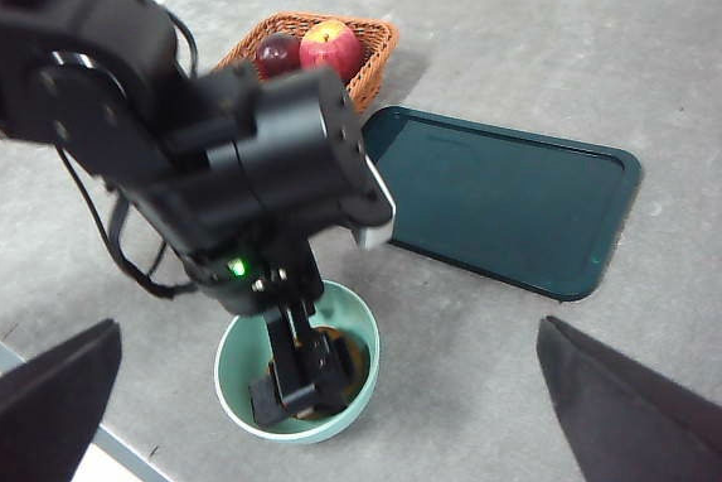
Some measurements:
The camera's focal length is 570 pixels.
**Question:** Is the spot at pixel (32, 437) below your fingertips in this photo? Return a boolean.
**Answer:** True.

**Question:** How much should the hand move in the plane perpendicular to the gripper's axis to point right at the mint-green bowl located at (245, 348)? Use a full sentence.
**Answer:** Relative to where the gripper currently aims, the mint-green bowl lies 6.3 cm left and 18.7 cm down.

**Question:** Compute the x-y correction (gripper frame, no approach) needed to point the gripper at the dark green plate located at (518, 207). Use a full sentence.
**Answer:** To center the dark green plate located at (518, 207) on the tool axis, the gripper moves 16.5 cm right and 11.5 cm down.

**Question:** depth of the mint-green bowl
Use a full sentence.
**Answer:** From the lens, the mint-green bowl is about 42.6 cm away.

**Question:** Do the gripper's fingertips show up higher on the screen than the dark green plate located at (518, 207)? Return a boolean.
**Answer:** False.

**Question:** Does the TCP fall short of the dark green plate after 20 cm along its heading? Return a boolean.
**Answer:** True

